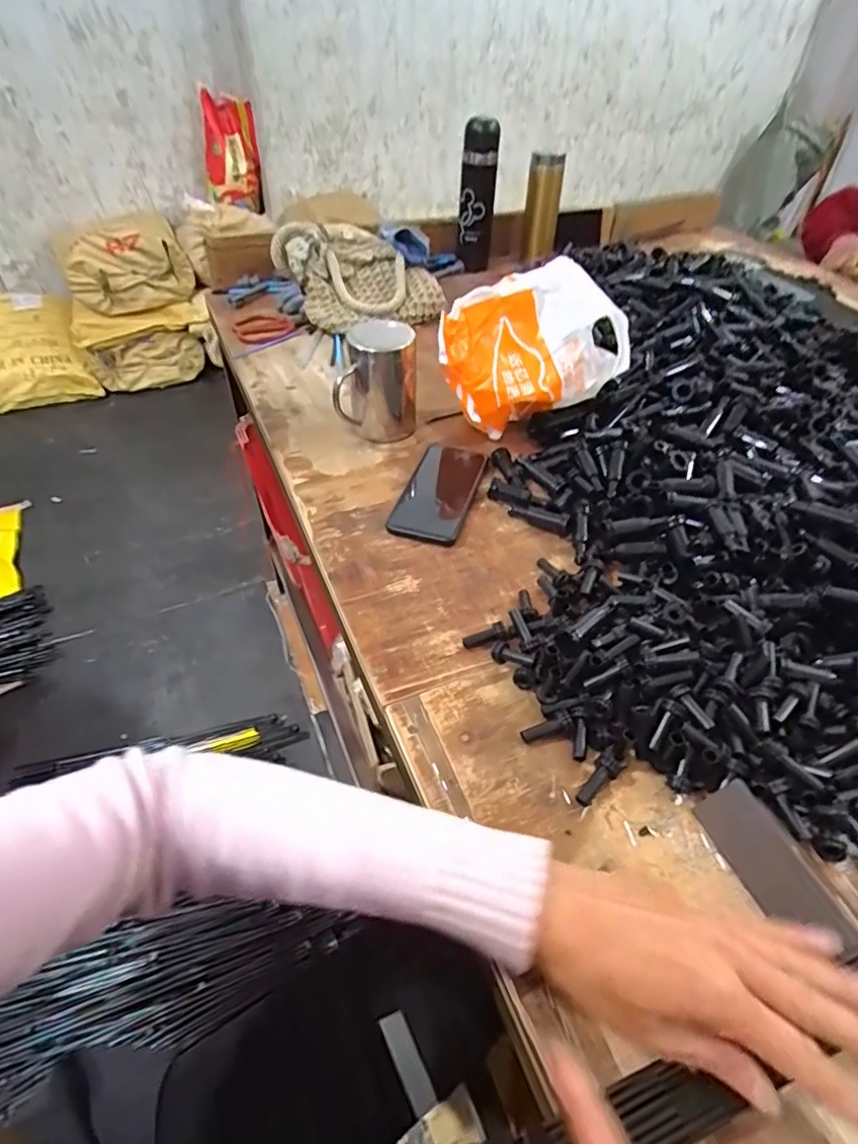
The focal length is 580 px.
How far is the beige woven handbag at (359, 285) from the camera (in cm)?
95.3
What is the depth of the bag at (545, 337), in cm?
67.1
